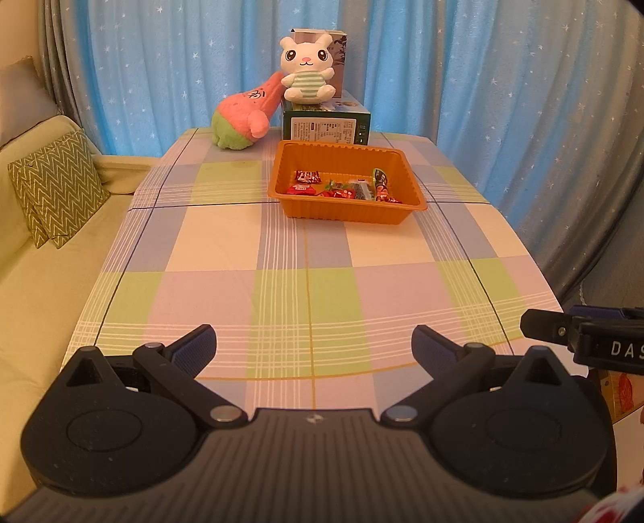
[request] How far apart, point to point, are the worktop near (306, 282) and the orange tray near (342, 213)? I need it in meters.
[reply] 0.155 m or so.
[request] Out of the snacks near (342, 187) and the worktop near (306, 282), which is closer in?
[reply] The worktop is nearer.
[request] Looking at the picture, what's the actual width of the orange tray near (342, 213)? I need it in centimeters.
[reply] Maybe 27.3 cm.
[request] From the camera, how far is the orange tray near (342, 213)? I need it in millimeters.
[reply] Somewhere near 523 mm.
